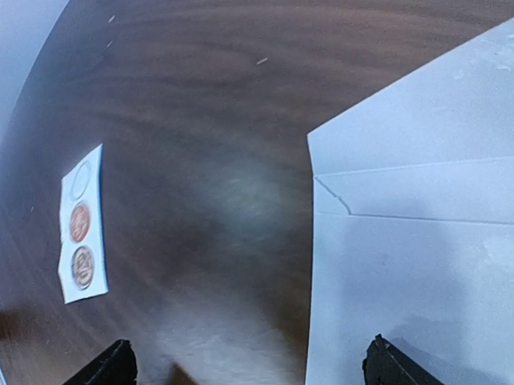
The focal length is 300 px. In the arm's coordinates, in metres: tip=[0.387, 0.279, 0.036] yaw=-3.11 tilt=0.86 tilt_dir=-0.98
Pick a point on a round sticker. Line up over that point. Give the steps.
Round sticker: pixel (83, 258)
Spot straight below the gripper: (283, 348)
Error right in the picture ≈ -0.156 m
Error up in the picture ≈ 0.044 m
Picture right, in the arm's axes = (cos(yaw), sin(yaw)) = (cos(-3.11), sin(-3.11)) = (-1.000, -0.032)
Picture up, in the arm's axes = (-sin(yaw), cos(yaw)) = (0.032, -1.000)
Move = error right · picture right + error up · picture up = -0.156 · (-1.000, -0.032) + 0.044 · (0.032, -1.000) = (0.157, -0.039) m
Target = tip + move = (0.387, 0.279) + (0.157, -0.039) = (0.544, 0.240) m
Length of the move = √(0.157² + (-0.039)²) = 0.162 m
Lined up before moving (within 0.02 m)? 0.162 ≥ 0.02, so no
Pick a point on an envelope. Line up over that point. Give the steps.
Envelope: pixel (420, 167)
Spot straight below the gripper: (283, 348)
Error right in the picture ≈ 0.061 m
Error up in the picture ≈ 0.065 m
Picture right, in the arm's axes = (cos(yaw), sin(yaw)) = (cos(-3.11), sin(-3.11)) = (-1.000, -0.032)
Picture up, in the arm's axes = (-sin(yaw), cos(yaw)) = (0.032, -1.000)
Move = error right · picture right + error up · picture up = 0.061 · (-1.000, -0.032) + 0.065 · (0.032, -1.000) = (-0.059, -0.067) m
Target = tip + move = (0.387, 0.279) + (-0.059, -0.067) = (0.328, 0.212) m
Length of the move = √((-0.059)² + (-0.067)²) = 0.089 m
Lined up before moving (within 0.02 m)? 0.089 ≥ 0.02, so no
